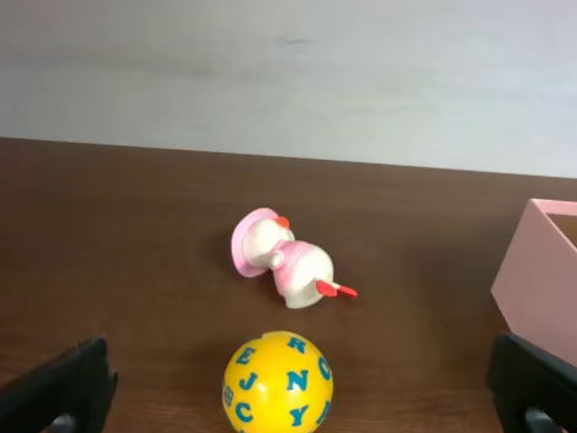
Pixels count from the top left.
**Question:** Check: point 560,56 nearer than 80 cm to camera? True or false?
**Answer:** true

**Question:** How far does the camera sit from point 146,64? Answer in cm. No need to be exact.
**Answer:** 56 cm

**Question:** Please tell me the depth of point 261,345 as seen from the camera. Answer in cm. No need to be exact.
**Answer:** 24 cm

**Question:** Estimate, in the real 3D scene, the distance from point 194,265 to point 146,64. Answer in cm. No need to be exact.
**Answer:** 33 cm

